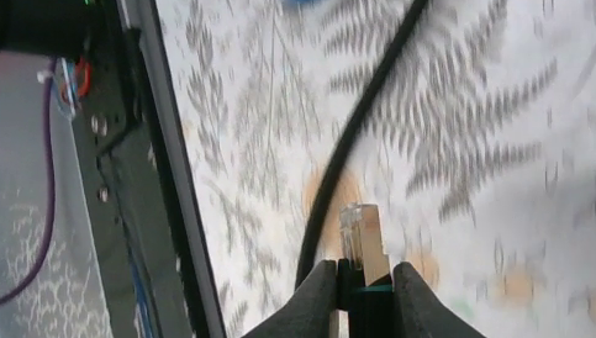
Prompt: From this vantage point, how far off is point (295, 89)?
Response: The depth is 27.4 centimeters.

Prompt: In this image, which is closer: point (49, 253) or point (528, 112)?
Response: It looks like point (528, 112) is nearer.

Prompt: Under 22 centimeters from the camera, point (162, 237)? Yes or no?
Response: No.

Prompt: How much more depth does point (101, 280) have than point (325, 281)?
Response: Point (101, 280) is 33.1 centimeters farther back.

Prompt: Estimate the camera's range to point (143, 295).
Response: 39.7 centimeters, roughly.

